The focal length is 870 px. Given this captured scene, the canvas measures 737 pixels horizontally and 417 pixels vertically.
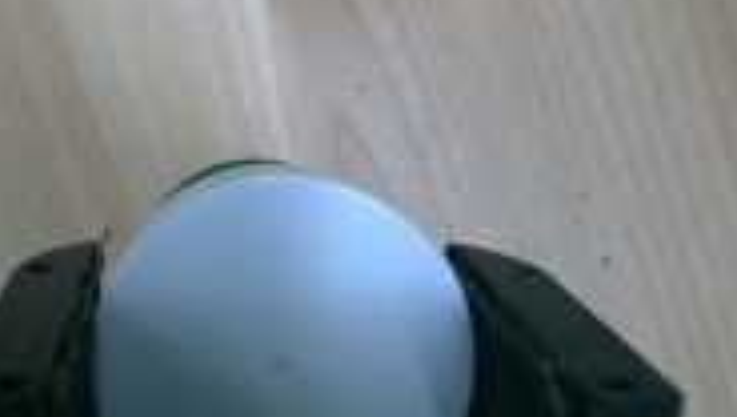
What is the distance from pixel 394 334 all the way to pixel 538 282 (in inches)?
0.69

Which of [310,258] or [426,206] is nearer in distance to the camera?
[310,258]

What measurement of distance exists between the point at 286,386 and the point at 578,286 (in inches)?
4.53

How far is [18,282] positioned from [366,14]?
0.351ft

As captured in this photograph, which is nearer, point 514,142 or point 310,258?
point 310,258

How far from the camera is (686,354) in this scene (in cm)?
19.6

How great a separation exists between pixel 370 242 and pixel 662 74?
11.9 centimetres

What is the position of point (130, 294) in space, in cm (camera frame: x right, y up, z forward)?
(-2.4, -0.9, 8.5)

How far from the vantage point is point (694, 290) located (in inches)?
7.68

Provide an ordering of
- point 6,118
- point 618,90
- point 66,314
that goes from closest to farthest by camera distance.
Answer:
point 66,314, point 6,118, point 618,90

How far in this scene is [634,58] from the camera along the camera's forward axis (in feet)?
0.620

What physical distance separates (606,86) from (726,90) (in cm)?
2.4

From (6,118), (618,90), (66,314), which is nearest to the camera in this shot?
(66,314)

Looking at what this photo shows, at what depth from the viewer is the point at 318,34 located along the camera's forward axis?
177 mm

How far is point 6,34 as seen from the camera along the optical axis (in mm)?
166

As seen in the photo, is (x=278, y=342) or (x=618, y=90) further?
(x=618, y=90)

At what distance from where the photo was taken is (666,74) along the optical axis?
190 millimetres

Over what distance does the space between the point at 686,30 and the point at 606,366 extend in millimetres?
128

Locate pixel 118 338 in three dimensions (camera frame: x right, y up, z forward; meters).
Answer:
(-0.025, -0.013, 0.085)

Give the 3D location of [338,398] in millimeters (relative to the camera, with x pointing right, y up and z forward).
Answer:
(-3, -19, 88)

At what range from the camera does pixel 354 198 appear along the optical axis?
0.296 feet

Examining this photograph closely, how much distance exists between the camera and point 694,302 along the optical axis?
19.5cm

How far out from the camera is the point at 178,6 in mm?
172
